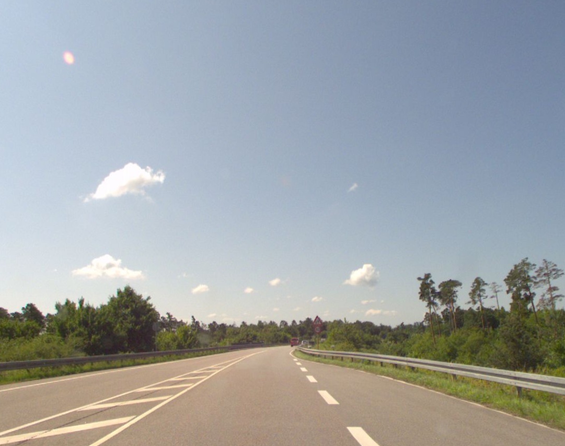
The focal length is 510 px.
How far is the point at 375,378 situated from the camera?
18.3m

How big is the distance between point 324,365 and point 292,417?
18.2 metres

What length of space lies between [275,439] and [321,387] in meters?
8.20

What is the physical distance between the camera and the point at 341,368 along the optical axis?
955 inches

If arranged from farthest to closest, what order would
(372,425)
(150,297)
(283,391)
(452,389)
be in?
1. (150,297)
2. (283,391)
3. (452,389)
4. (372,425)

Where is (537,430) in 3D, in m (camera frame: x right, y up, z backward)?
(4.15, -3.29, -7.90)

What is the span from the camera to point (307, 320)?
37.9 meters

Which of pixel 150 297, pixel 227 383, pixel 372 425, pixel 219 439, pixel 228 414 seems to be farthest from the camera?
pixel 150 297

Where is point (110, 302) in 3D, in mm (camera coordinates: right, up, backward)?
(-15450, -6906, -44110)

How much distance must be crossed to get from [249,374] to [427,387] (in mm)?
8716

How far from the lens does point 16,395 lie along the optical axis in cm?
1331

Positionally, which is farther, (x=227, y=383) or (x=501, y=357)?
(x=501, y=357)

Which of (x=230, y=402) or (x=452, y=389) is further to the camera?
(x=452, y=389)

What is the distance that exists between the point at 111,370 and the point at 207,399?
1410cm

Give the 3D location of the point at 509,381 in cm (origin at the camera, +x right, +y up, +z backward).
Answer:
(509, -350, -1113)

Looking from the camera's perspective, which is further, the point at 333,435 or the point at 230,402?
the point at 230,402

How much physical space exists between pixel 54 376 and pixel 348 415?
1529 centimetres

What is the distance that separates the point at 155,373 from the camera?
2163 cm

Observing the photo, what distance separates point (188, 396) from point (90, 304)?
29.3 meters

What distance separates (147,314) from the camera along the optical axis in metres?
43.7

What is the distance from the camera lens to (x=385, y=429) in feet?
25.9

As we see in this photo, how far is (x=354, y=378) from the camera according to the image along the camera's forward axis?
1836 cm

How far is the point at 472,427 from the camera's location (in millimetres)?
8088
